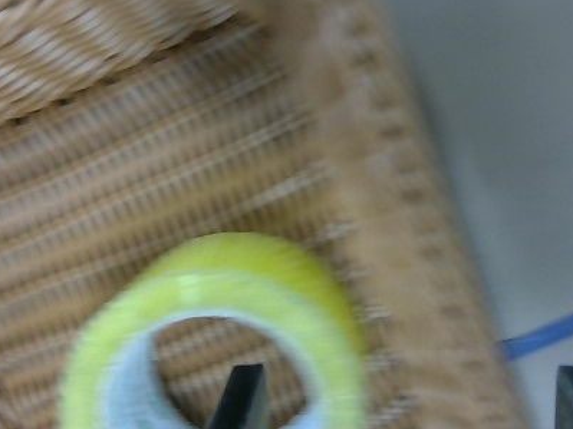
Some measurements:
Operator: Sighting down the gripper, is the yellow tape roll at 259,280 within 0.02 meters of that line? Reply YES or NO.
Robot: NO.
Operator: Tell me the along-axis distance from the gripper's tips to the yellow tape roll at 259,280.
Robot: Something like 76 millimeters.
